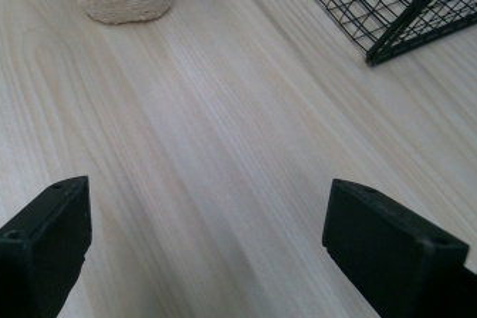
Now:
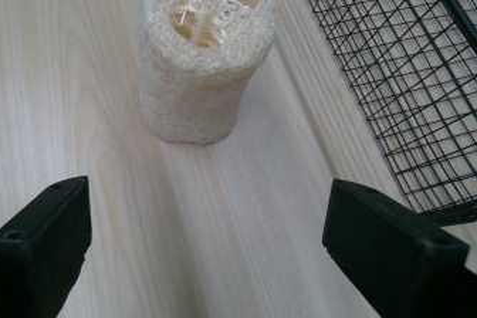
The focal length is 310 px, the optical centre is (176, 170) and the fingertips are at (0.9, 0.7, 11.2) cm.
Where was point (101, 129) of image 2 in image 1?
[34, 24]
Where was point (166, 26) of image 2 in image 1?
out of view
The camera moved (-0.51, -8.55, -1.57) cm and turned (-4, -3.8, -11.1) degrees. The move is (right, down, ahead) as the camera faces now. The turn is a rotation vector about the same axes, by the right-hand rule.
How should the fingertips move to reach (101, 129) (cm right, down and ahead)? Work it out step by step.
Same point in image 1: (34, 24)
Lens distortion: small
With the camera's turn undone = (34, 24) rotated by (4, 3.8, 11.1) degrees = (86, -23)
Shift in y = -23 - 129 = -152 px
Pixels from centre = -23 - 170 = -193 px
Depth = (focal length × move down - pixels from centre × move ahead) / shift = (310 × (-8.55) - (-193) × (-1.57)) / (-152) = (-2650.5 - 303.01) / (-152) = -2953.51 / (-152) = 19.4 cm
Right of the camera = (x - centre x) × depth / focal length = (101 - 176) × 19.4 / 310 = -4.7 cm
Down from the camera = (y - centre y) × depth / focal length = (129 - 170) × 19.4 / 310 = -2.6 cm
From the fingertips = (right, down, depth) - fingertips = (-4.7, -2.6, 19.4) - (0.9, 0.7, 11.2) = (-5.6, -3.3, 8.2) cm
Is that point where the fingertips would close? no
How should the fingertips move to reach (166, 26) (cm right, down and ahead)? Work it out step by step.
Same point in image 1: out of view, so can't triangulate
Depth by eye ≈ 12.3 cm
Right of the camera = (x - centre x) × depth / focal length = (166 - 176) × 12.3 / 310 = -0.4 cm
Down from the camera = (y - centre y) × depth / focal length = (26 - 170) × 12.3 / 310 = -5.7 cm
From the fingertips = (right, down, depth) - fingertips = (-0.4, -5.7, 12.3) - (0.9, 0.7, 11.2) = (-1.3, -6.4, 1.1) cm
Is that point where the fingertips would close? no
